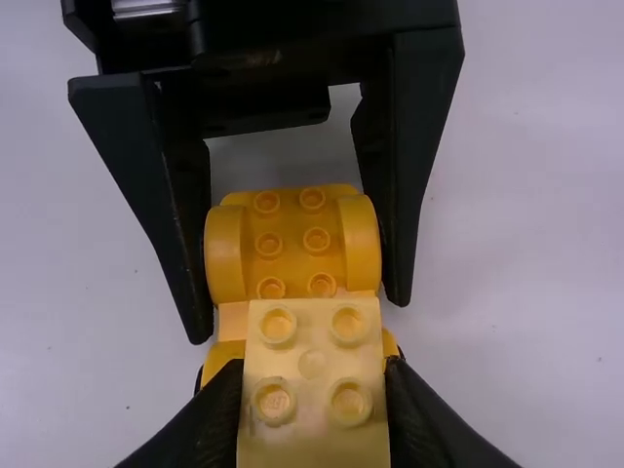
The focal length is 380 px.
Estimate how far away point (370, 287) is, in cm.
11.9
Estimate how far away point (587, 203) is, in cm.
16.0
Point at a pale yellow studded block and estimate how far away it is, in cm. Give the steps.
Pixel: (313, 413)
Edges: (244, 382), (383, 382)
Apparent size = 383 − 244 = 139 px
Physical size ≈ 3.2 cm
Distance from the camera = focal length × physical size ÷ apparent size = 380 × 3.2 ÷ 139 = 8.7 cm
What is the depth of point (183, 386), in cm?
13.1
